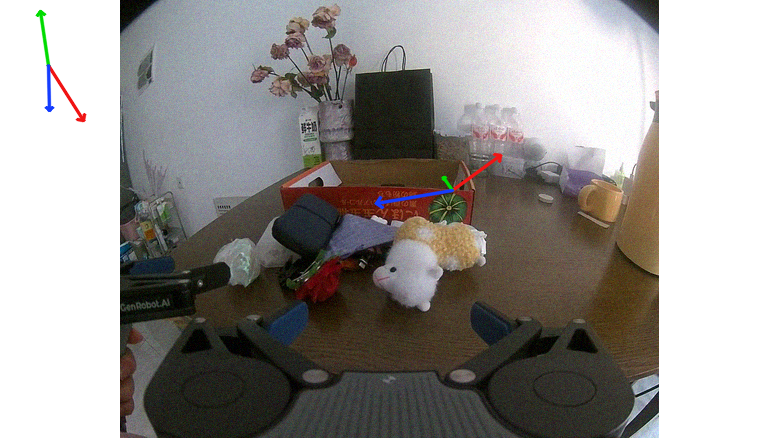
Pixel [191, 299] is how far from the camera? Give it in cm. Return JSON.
{"estimate_cm": 12.2}
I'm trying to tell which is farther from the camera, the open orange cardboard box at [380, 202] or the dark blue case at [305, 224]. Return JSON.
{"estimate": "open orange cardboard box"}
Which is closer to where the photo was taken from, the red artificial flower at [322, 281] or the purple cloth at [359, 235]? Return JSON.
{"estimate": "red artificial flower"}
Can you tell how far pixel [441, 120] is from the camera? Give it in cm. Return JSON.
{"estimate_cm": 79.7}
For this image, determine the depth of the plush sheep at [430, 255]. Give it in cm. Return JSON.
{"estimate_cm": 25.8}
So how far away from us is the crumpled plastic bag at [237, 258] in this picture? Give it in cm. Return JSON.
{"estimate_cm": 26.7}
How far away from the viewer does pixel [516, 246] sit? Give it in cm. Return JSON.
{"estimate_cm": 35.6}
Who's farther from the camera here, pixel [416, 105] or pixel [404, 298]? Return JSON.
{"estimate": "pixel [416, 105]"}
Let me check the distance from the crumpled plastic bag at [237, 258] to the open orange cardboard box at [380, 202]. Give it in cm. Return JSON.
{"estimate_cm": 22.7}
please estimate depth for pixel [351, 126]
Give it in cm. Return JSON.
{"estimate_cm": 79.4}
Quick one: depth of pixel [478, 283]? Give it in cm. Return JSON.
{"estimate_cm": 28.7}
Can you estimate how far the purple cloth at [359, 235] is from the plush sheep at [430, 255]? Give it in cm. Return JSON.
{"estimate_cm": 11.4}
